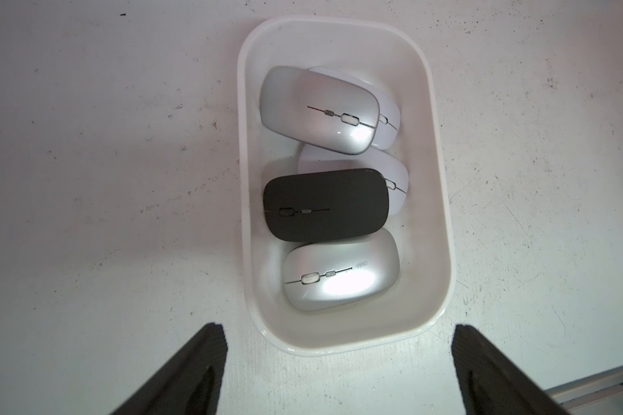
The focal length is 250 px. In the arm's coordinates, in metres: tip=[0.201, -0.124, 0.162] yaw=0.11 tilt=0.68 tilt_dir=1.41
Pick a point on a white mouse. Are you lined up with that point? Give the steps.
White mouse: at (317, 159)
Where the gripper would land if lowered straight down: (315, 286)
Gap right in the image: about -0.001 m
Gap up in the image: about 0.107 m
Image right, in the arm's axes = (cos(yaw), sin(yaw)) = (cos(0.11), sin(0.11)) = (0.994, 0.110)
Image up, in the arm's axes = (-sin(yaw), cos(yaw)) = (-0.110, 0.994)
Move = gap right * image right + gap up * image up = -0.001 * (0.994, 0.110) + 0.107 * (-0.110, 0.994) = (-0.013, 0.106) m
Target = tip + move = (0.201, -0.124) + (-0.013, 0.106) = (0.188, -0.018) m
Distance to move = sqrt((-0.013)^2 + 0.106^2) = 0.107 m
Lined up (within 0.02 m)? 0.107 >= 0.02, so no
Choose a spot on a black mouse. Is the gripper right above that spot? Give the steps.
Black mouse: at (324, 205)
Where the gripper would land if lowered straight down: (315, 286)
Gap right in the image: about 0.005 m
Gap up in the image: about 0.065 m
Image right, in the arm's axes = (cos(yaw), sin(yaw)) = (cos(0.11), sin(0.11)) = (0.994, 0.110)
Image up, in the arm's axes = (-sin(yaw), cos(yaw)) = (-0.110, 0.994)
Move = gap right * image right + gap up * image up = 0.005 * (0.994, 0.110) + 0.065 * (-0.110, 0.994) = (-0.002, 0.065) m
Target = tip + move = (0.201, -0.124) + (-0.002, 0.065) = (0.199, -0.059) m
Distance to move = sqrt((-0.002)^2 + 0.065^2) = 0.065 m
Lined up (within 0.02 m)? 0.065 >= 0.02, so no
